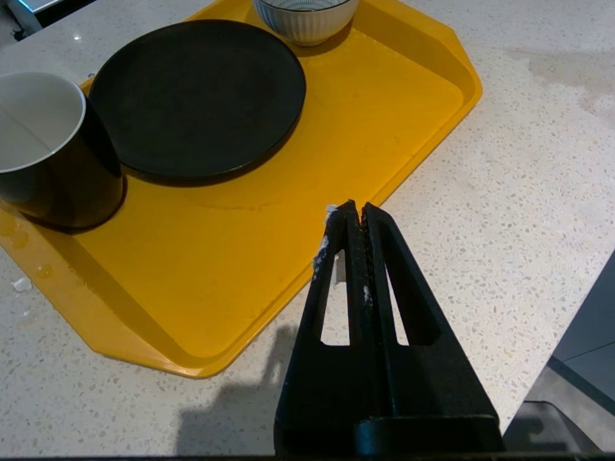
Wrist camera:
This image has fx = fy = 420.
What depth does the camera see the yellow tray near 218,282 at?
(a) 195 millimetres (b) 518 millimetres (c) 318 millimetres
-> (c)
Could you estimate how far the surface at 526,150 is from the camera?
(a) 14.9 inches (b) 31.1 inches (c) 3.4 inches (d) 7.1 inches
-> (a)
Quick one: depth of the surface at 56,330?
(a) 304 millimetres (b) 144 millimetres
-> (a)
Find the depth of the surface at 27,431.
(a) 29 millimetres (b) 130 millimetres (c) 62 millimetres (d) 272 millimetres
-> (d)
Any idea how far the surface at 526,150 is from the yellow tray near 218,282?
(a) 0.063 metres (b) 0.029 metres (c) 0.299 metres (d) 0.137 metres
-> (c)
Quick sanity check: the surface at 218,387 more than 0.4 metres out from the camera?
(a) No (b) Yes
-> (a)
